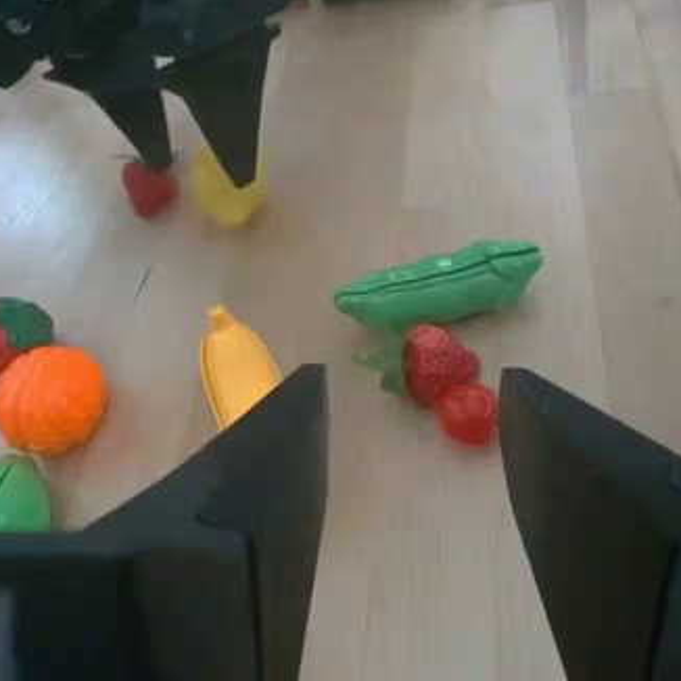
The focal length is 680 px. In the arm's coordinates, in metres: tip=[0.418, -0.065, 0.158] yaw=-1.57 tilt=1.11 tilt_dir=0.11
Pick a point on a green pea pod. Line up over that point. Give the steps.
Green pea pod: pixel (445, 287)
Spot straight below the gripper: below the picture
Error right in the picture ≈ 0.004 m
Error up in the picture ≈ 0.151 m
Picture right, in the arm's axes = (cos(yaw), sin(yaw)) = (cos(-1.57), sin(-1.57)) = (0.001, -1.000)
Picture up, in the arm's axes = (-sin(yaw), cos(yaw)) = (1.000, 0.001)
Move = error right * picture right + error up * picture up = 0.004 * (0.001, -1.000) + 0.151 * (1.000, 0.001) = (0.151, -0.004) m
Goal = tip + move = (0.418, -0.065) + (0.151, -0.004) = (0.569, -0.069) m
Length of the move = sqrt(0.151^2 + (-0.004)^2) = 0.151 m
Lined up already (within 0.02 m)? 0.151 >= 0.02, so no
